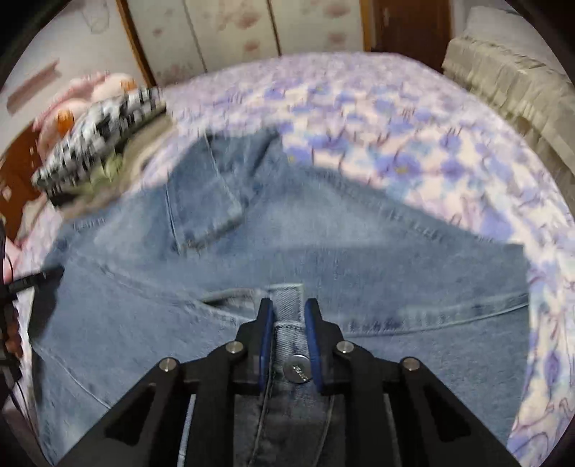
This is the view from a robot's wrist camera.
**Question:** Is the surface at (x=271, y=132) nearer to the camera than the metal button seen at (x=296, y=368), or the other way round?
**Answer:** the metal button seen at (x=296, y=368)

**Question:** I'd like the distance from the camera to the button placket seen at (x=287, y=298).
**Answer:** 14.5 centimeters

**Question:** Report the depth value at the surface at (x=362, y=342).
**Answer:** 12.6 centimeters

